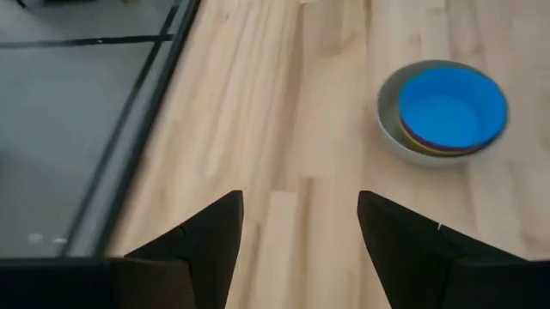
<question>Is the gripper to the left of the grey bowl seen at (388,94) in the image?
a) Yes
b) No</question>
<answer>a) Yes</answer>
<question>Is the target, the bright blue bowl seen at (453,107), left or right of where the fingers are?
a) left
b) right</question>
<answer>b) right</answer>
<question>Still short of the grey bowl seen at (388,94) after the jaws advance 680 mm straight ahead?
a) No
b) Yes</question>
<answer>a) No</answer>
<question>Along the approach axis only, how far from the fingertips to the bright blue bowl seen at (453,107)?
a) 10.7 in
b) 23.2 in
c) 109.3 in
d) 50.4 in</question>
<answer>a) 10.7 in</answer>
